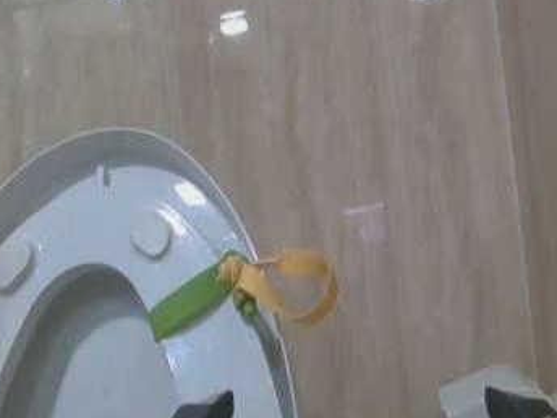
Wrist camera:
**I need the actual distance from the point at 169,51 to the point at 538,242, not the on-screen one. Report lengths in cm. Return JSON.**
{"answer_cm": 54.6}

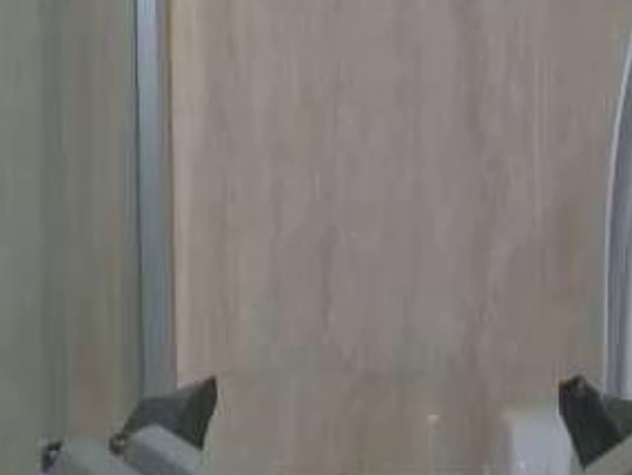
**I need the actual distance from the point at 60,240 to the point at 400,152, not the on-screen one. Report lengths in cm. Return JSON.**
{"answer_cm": 37.0}

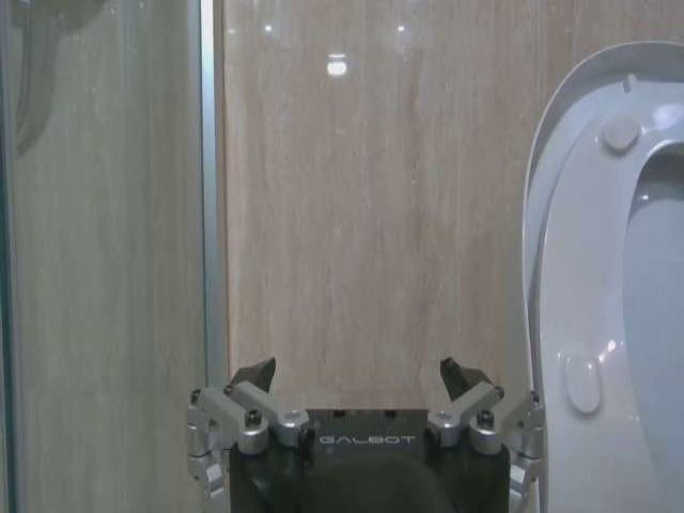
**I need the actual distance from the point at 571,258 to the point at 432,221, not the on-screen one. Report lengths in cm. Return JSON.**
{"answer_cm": 29.0}

